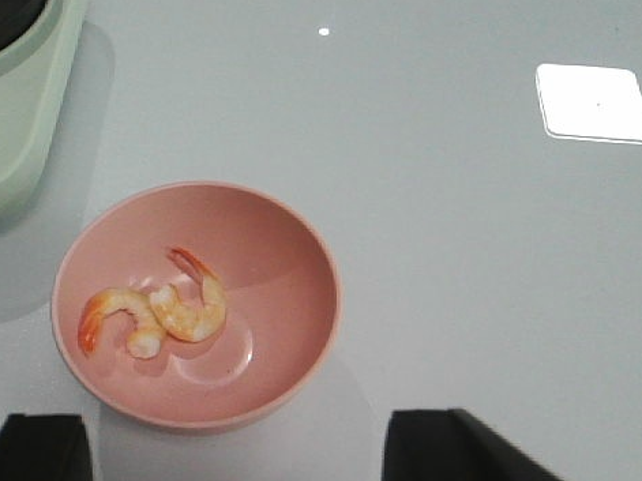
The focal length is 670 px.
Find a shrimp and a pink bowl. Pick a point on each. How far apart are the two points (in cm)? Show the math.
Shrimp: pixel (188, 323), depth ≈ 35.2 cm
Pink bowl: pixel (218, 384), depth ≈ 34.2 cm
Gap across the image ≈ 3.4 cm
Depth gap = 35.2 − 34.2 = 1.0 cm
Straight-line distance = √(gap across the image² + depth gap²) = √(3.4² + 1.0²) = 3.5 cm
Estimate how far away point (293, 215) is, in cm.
33.5
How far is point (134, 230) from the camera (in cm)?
35.1
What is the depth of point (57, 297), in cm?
31.0
